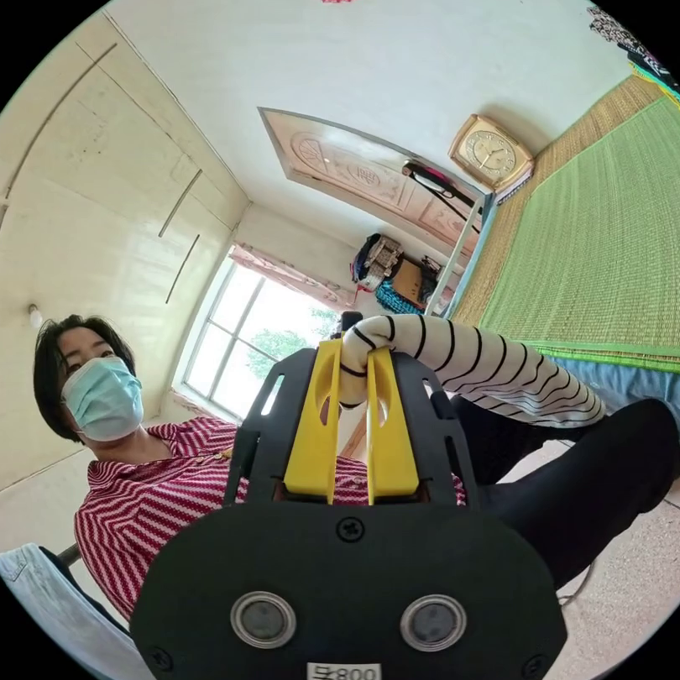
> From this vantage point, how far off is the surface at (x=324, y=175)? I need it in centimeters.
168
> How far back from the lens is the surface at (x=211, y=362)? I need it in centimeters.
305
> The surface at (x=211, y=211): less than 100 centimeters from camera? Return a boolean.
False
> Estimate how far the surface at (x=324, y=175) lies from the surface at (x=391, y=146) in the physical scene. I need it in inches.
33
